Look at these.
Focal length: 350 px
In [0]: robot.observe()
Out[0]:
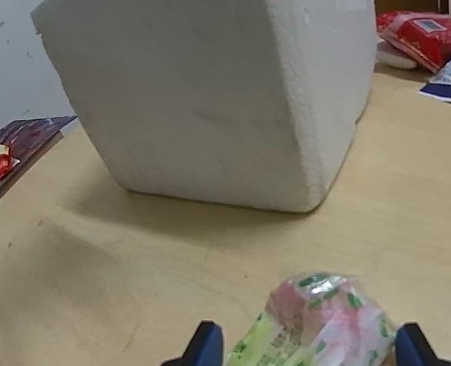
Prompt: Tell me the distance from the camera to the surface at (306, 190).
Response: 17.4 centimeters from the camera.

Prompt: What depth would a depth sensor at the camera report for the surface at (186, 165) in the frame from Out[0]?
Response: Looks like 20.7 centimeters.

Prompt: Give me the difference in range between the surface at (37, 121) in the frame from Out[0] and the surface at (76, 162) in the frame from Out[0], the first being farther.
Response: Around 26.9 centimeters deeper.

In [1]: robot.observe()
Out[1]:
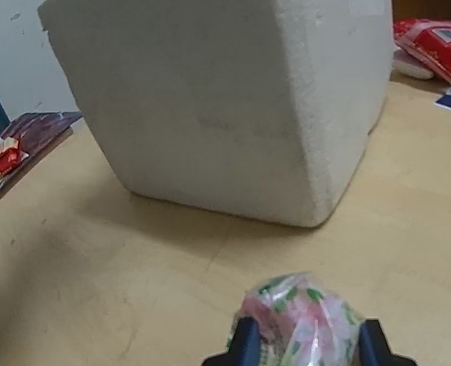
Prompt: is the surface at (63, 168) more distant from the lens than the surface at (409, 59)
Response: yes

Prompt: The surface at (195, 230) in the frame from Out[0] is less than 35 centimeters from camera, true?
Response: yes

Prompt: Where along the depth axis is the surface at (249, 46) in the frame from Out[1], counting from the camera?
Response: Estimated at 12.4 centimeters.

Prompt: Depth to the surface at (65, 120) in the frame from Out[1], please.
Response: 54.1 centimeters from the camera.

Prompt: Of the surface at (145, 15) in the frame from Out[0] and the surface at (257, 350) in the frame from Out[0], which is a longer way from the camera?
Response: The surface at (145, 15) in the frame from Out[0].

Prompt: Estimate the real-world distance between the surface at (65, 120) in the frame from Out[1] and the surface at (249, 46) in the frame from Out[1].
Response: I get 50.8 centimeters.

